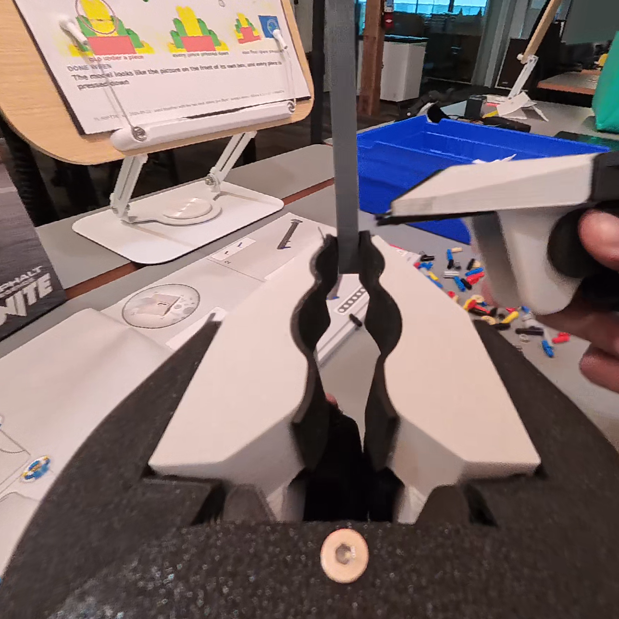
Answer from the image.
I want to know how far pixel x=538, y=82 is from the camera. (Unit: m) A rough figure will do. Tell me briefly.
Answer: Depth: 2.29 metres.
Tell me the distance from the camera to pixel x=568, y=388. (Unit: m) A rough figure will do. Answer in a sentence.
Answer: I'd say 0.28 metres.
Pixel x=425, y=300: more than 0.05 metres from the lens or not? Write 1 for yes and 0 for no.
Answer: 1
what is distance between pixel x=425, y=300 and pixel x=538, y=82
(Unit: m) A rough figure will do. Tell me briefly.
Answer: Somewhere around 3.01 metres.
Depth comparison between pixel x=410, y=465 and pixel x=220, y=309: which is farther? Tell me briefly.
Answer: Pixel x=220, y=309.
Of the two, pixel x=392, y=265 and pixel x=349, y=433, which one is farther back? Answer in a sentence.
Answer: I'd go with pixel x=349, y=433.
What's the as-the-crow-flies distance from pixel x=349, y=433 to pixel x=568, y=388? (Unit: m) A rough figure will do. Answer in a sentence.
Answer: They're about 0.18 metres apart.
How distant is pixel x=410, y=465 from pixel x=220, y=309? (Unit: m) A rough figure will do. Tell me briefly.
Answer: 0.30 metres
